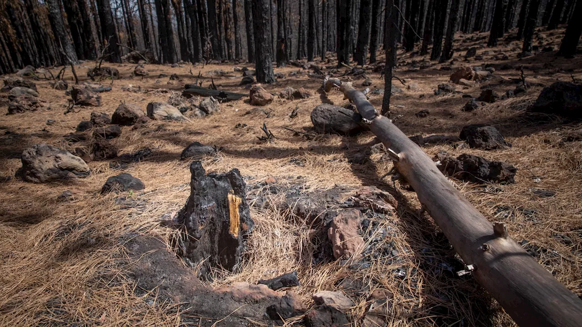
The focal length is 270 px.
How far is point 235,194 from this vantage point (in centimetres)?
249

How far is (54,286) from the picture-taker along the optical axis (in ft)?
6.17

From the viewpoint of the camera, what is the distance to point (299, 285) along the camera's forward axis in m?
2.10

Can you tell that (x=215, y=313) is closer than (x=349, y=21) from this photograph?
Yes

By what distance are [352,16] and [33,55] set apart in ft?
67.1

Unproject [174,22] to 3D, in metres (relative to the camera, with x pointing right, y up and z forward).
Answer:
(-13.76, 16.60, 31.97)

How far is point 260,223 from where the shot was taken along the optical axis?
2.66 m

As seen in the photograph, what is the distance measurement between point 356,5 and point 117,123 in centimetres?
2416

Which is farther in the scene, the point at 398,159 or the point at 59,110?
the point at 59,110

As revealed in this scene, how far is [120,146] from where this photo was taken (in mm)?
4938

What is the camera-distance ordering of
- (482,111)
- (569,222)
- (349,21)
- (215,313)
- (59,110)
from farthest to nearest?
(349,21)
(59,110)
(482,111)
(569,222)
(215,313)

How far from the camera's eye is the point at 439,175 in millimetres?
2623

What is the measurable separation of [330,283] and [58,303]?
184 cm

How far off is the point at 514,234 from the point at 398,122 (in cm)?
338

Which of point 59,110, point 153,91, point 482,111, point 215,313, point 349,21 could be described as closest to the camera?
point 215,313

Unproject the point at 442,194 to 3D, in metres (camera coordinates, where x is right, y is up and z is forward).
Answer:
(1.31, -0.27, 2.34)

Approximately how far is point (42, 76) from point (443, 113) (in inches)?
542

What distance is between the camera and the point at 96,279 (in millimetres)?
1959

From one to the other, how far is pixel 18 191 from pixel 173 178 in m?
1.69

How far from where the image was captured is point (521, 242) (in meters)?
2.13

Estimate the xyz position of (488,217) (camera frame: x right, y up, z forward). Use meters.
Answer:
(1.77, -0.48, 2.43)

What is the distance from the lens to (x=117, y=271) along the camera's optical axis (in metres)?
2.02
